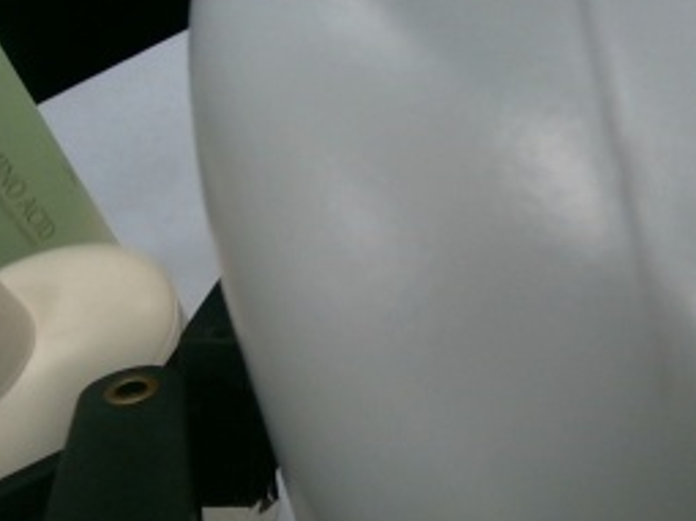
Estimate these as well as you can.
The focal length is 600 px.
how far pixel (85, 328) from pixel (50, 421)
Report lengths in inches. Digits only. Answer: 1.0
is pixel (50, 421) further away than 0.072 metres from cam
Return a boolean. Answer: true
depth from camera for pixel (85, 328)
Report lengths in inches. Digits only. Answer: 6.1
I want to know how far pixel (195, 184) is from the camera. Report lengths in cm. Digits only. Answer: 43.7
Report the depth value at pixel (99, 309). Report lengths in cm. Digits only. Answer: 16.0
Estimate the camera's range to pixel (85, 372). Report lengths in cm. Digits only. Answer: 14.8
